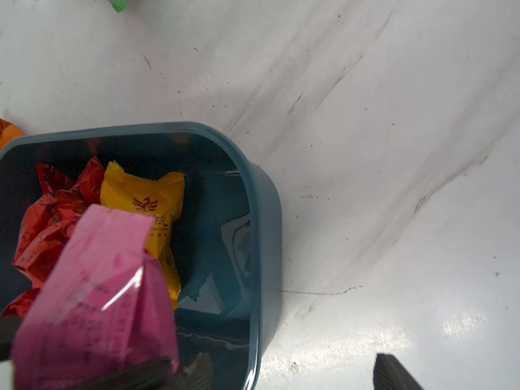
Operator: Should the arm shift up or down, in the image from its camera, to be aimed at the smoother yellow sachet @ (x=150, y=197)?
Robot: up
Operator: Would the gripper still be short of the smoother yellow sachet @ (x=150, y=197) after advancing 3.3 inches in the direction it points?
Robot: Yes
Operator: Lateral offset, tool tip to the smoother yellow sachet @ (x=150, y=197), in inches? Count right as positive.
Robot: -4.1
